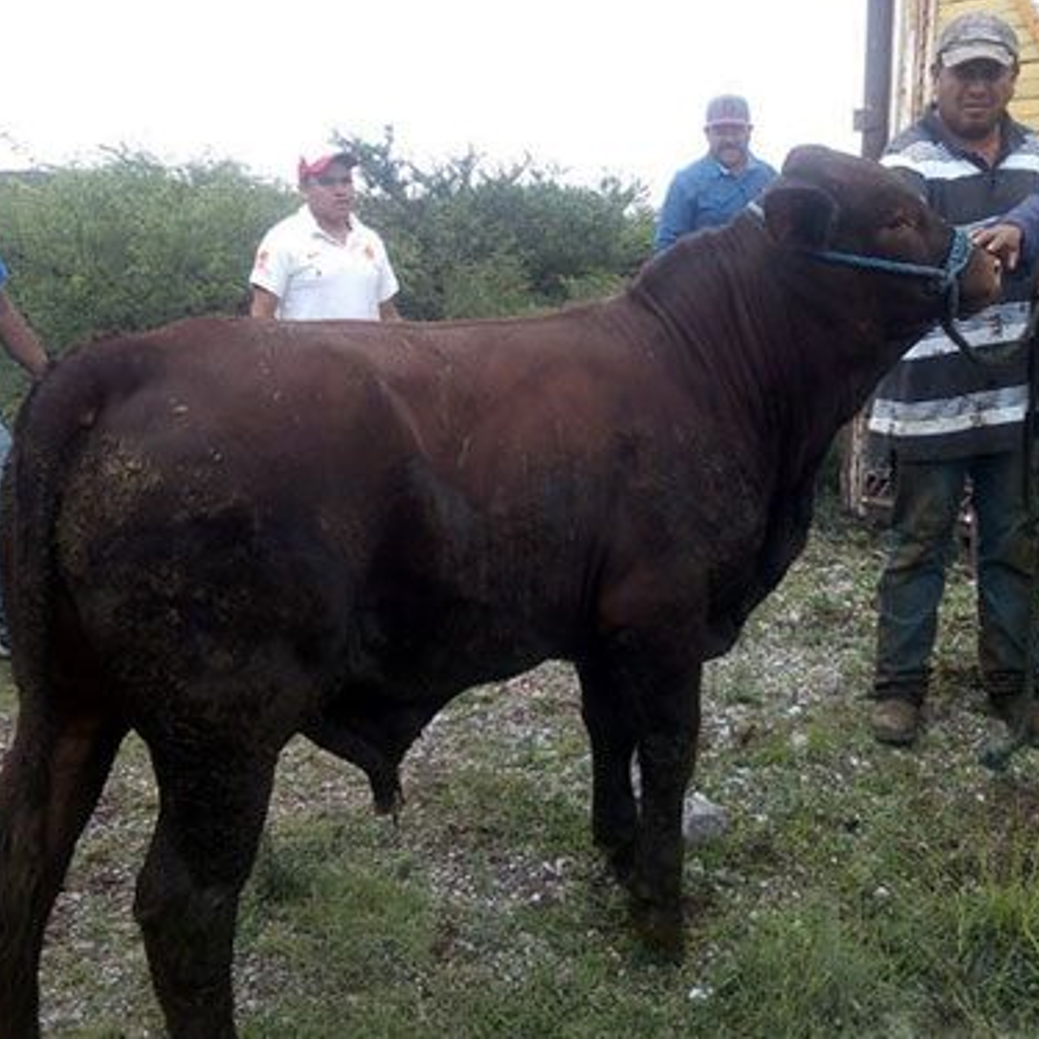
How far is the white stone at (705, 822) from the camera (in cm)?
468.4
